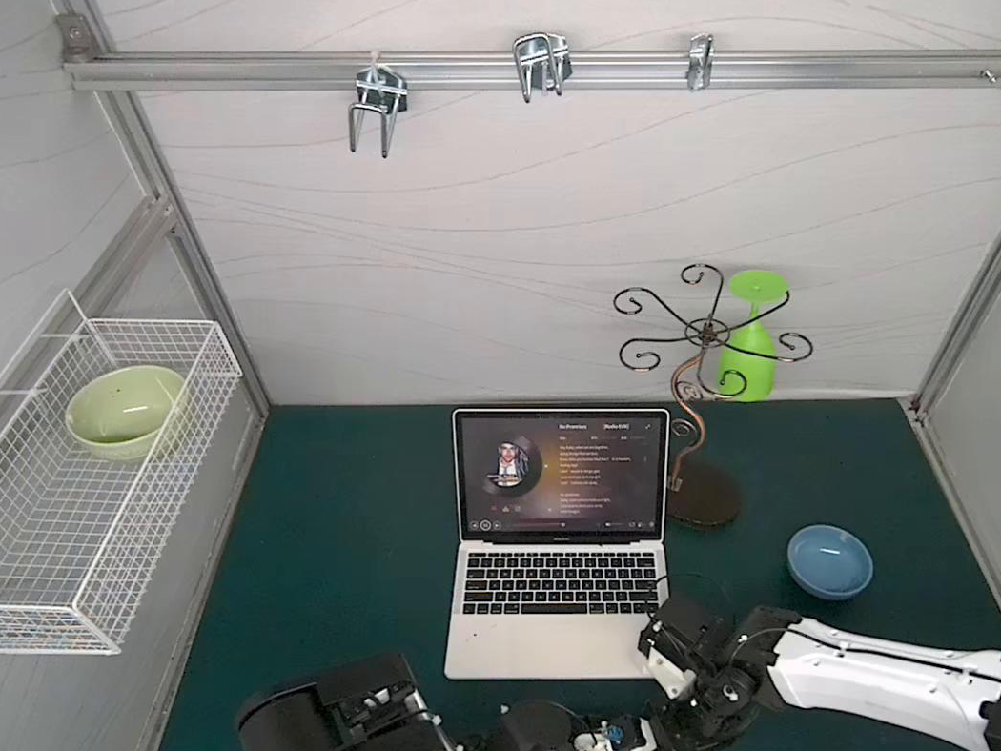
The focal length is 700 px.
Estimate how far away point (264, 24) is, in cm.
80.7
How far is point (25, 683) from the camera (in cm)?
72.0
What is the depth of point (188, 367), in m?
0.728
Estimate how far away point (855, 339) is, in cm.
116.3
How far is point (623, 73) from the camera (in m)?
0.809
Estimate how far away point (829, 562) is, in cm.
102.7
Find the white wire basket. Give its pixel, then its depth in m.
(46, 517), 0.696 m
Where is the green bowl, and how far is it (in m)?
(116, 413), 0.746 m
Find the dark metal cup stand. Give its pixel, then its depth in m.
(707, 496), 1.099 m
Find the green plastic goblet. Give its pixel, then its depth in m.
(747, 355), 0.857 m
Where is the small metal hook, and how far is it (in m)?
(699, 71), 0.795 m
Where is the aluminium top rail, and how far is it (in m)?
(82, 67), 0.780 m
